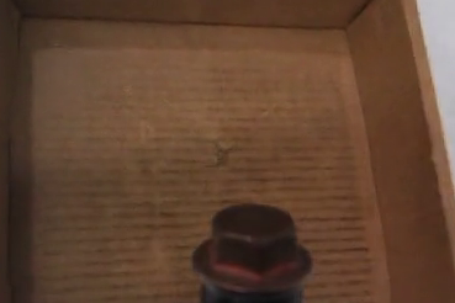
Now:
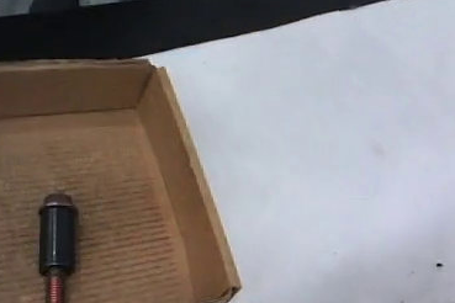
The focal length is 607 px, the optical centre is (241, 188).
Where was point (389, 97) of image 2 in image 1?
out of view
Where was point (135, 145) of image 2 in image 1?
[336, 91]
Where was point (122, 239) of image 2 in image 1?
[300, 240]
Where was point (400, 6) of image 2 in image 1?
out of view
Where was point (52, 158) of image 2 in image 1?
[218, 95]
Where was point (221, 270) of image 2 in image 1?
out of view
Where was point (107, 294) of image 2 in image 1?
out of view
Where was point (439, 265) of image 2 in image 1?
out of view
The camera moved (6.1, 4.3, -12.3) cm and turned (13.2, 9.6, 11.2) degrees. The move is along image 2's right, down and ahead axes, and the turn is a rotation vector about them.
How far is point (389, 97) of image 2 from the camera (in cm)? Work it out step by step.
In image 1: out of view, so can't triangulate
Estimated depth ~ 49.3 cm
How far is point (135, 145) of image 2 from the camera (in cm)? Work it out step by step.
In image 1: (336, 91)
Lens distortion: small
Corrected for the turn = (336, 91) rotated by (-13.2, -9.6, -11.2) degrees = (227, 225)
Parallax in x = 227 - 135 = 92 px
Pixels from centre = 227 - 241 = -14 px
Depth = (focal length * move right - pixels from centre * move ahead) / parallax = (607 * 6.1 - (-14) * (-12.3)) / 92 = (3702.7 - 172.2) / 92 = 3530.5 / 92 = 38.4 cm
